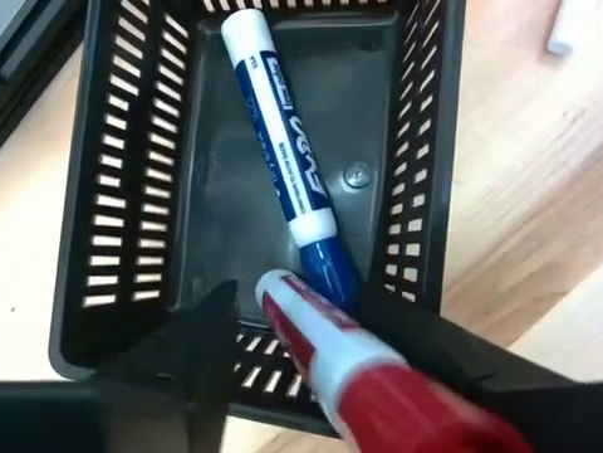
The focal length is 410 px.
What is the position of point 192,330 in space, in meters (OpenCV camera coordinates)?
(-0.020, 0.019, 0.073)

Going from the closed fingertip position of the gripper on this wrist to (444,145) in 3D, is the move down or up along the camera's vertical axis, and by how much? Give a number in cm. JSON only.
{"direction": "up", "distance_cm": 4.0}

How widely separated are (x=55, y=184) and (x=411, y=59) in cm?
16.5

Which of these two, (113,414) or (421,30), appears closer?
(113,414)

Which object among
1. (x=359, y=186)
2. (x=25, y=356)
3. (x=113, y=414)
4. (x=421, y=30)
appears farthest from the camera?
(x=25, y=356)

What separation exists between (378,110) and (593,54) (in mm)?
74

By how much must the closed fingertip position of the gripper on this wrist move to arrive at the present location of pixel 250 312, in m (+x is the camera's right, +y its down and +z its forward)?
(-0.020, 0.014, 0.051)

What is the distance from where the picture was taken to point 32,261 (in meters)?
0.185

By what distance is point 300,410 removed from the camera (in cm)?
10.9

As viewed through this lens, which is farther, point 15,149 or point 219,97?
point 15,149

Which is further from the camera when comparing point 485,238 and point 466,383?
point 485,238

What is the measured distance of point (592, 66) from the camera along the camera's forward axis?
150 mm

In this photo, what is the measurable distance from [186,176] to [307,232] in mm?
60

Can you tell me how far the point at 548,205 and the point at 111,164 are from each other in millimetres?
156

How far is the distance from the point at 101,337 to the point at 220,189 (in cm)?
7.2

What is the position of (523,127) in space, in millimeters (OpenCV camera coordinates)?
(79, -35, 152)

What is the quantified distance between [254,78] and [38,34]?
10.8 cm

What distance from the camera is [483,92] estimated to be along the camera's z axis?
6.12 inches

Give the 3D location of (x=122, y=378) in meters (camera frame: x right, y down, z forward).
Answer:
(-0.025, 0.021, 0.054)

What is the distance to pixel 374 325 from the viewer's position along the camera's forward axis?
9.4 centimetres

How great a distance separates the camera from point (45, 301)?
182 mm

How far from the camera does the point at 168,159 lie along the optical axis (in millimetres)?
164

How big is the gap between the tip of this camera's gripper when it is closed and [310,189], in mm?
51

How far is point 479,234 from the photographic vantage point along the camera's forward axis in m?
0.152

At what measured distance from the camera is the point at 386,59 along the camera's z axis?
0.160m

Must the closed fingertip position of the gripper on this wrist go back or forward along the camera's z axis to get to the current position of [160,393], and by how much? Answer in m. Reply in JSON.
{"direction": "back", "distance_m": 0.062}

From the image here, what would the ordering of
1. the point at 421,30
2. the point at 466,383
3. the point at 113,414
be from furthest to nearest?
the point at 421,30 > the point at 466,383 > the point at 113,414
